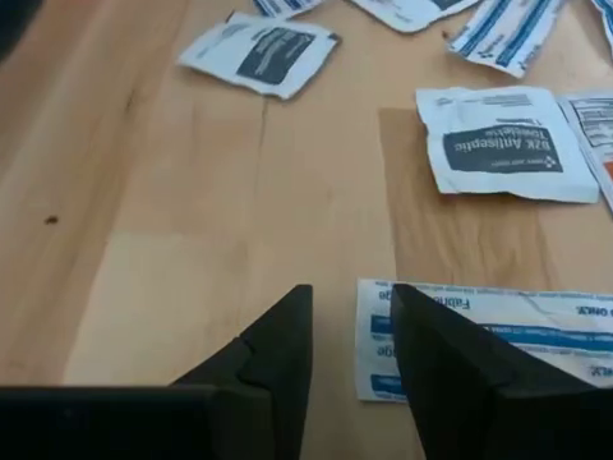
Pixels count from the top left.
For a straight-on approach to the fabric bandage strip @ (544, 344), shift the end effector 4.9 cm to the right and 0.8 cm down.
